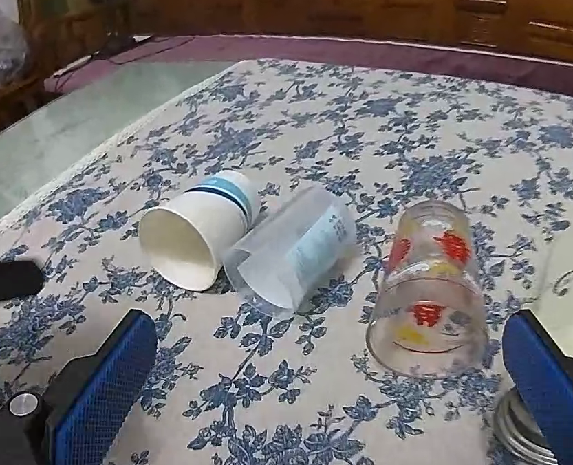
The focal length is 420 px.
(1) Guess how far the point at (471,42) is from the lens.
A: 77.8 inches B: 41.8 inches
Solution: B
(2) I'm trying to tell which is farther from the camera, the point at (19,47) or the point at (476,444).
A: the point at (476,444) B: the point at (19,47)
Solution: B
(3) Would you say the point at (76,255) lies more than 25 inches from where the camera is?
A: No B: Yes
Solution: A
(4) Is the point at (3,56) more than 30 inches from where the picture was taken?
A: Yes B: No
Solution: A
(5) Is the point at (153,252) nearer to the point the photo was taken from than the point at (166,148)?
A: Yes B: No
Solution: A
(6) Between the point at (476,444) and the point at (76,255), what's the distance?
A: 34.3 inches B: 21.8 inches C: 54.0 inches D: 13.8 inches
Solution: D
(7) Now find how far the point at (19,47) is from the point at (166,148).
A: 268.2 inches B: 127.7 inches C: 28.9 inches D: 60.8 inches
Solution: D
